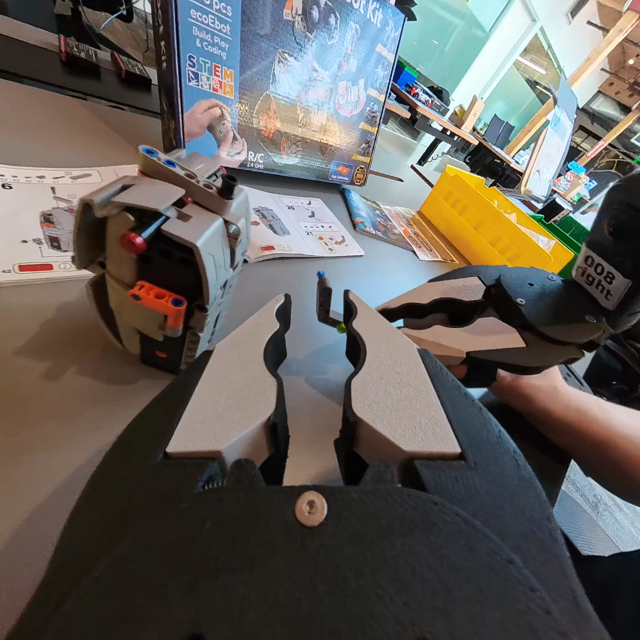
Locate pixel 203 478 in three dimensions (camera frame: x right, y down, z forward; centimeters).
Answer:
(-2.5, 3.4, 5.9)

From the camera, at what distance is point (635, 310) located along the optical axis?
6.89 inches

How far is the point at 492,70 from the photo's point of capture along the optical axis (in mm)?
4997

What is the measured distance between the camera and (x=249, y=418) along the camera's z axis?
71 millimetres

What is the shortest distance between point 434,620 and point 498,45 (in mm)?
7343

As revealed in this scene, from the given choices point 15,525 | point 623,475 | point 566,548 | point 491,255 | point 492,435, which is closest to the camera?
point 492,435

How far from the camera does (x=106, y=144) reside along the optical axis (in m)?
0.285

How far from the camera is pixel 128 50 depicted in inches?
78.87

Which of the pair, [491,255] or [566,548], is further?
[491,255]

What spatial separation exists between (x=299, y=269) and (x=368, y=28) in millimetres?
341

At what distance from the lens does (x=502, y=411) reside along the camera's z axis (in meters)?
0.291

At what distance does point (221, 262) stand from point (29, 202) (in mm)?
202

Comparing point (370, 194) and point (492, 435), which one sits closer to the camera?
point (492, 435)

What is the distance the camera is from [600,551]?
1.253 feet

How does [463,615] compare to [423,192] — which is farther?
[423,192]

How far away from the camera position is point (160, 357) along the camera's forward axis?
165 millimetres

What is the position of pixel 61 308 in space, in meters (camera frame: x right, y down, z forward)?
(-0.166, -0.007, 0.173)

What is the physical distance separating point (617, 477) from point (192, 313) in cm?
43.8

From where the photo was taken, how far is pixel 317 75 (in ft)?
1.117

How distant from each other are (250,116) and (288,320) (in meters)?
0.307

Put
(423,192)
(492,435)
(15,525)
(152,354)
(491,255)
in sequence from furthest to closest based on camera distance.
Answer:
1. (423,192)
2. (491,255)
3. (152,354)
4. (15,525)
5. (492,435)

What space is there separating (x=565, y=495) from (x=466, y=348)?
0.457 meters

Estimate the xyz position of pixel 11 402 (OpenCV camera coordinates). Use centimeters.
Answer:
(-15.6, 4.2, 13.7)
